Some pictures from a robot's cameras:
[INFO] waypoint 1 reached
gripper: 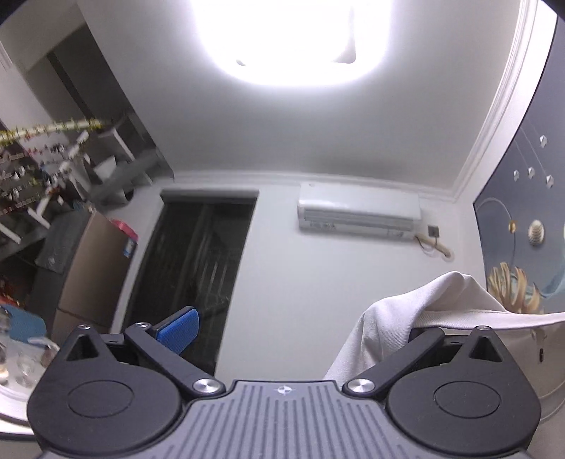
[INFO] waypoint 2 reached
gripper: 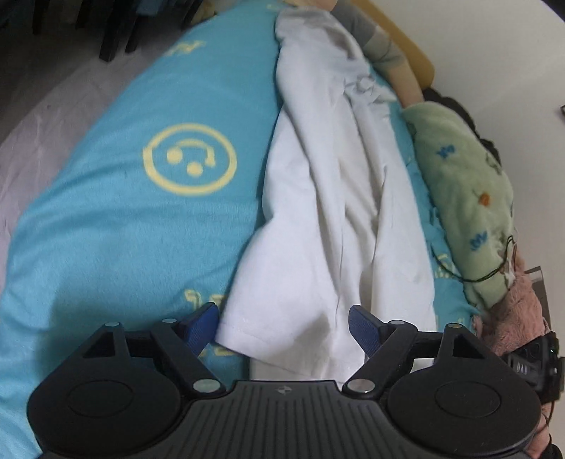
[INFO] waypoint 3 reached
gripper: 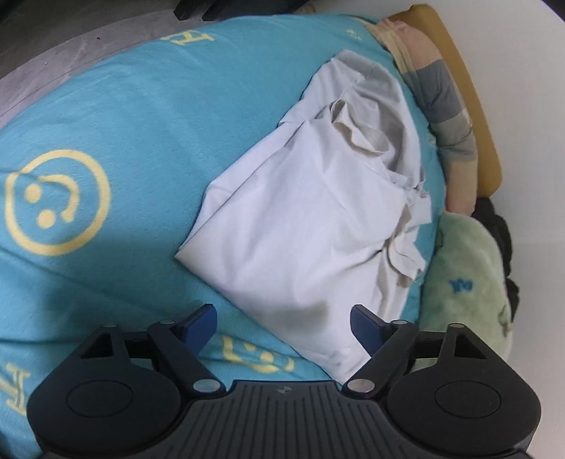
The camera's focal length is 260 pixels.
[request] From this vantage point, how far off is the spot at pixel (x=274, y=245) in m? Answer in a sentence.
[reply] It's 0.2 m away.
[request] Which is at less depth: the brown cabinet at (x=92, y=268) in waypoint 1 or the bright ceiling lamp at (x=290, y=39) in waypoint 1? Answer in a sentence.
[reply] The bright ceiling lamp is nearer the lens.
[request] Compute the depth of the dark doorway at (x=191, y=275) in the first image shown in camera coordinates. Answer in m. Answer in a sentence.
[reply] The dark doorway at (x=191, y=275) in the first image shown sits about 1.9 m away.
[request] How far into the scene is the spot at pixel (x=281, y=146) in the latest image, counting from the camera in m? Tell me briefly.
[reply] Roughly 0.2 m from the viewpoint.
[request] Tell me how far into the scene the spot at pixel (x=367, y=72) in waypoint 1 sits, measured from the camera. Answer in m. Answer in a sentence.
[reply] I'd say 1.1 m.
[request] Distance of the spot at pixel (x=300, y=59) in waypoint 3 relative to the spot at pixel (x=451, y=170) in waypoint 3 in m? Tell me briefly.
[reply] About 0.6 m.
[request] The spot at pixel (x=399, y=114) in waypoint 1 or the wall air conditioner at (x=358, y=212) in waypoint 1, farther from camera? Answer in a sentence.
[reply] I'd go with the wall air conditioner at (x=358, y=212) in waypoint 1.
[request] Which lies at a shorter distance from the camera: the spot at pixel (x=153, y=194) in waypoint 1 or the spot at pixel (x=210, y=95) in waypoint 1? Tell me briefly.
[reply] Should be the spot at pixel (x=210, y=95) in waypoint 1.
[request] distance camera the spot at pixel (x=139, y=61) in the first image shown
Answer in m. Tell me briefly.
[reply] Maybe 1.1 m.
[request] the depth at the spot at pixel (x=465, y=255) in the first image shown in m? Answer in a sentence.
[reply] I'd say 1.4 m.
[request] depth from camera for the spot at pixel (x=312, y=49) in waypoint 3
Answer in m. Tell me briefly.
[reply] Maybe 0.3 m.
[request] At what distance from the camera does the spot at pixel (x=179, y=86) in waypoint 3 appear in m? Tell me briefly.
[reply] About 0.2 m from the camera.
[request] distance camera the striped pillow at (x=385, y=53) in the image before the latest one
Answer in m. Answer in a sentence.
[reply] It's 0.7 m away.
